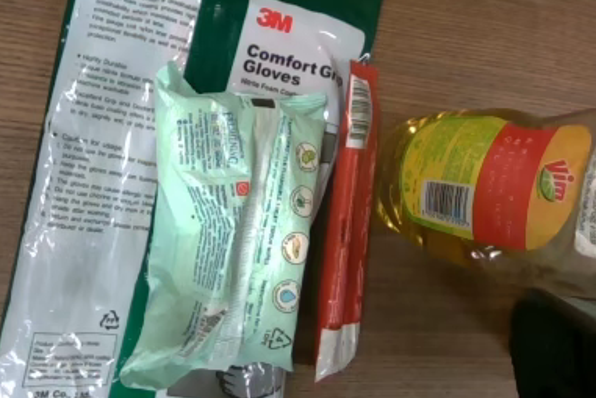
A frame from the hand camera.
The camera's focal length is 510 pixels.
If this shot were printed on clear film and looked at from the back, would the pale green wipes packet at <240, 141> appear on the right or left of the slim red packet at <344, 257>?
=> right
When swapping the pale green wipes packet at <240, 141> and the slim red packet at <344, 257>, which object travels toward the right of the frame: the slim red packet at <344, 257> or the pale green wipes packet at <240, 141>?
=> the pale green wipes packet
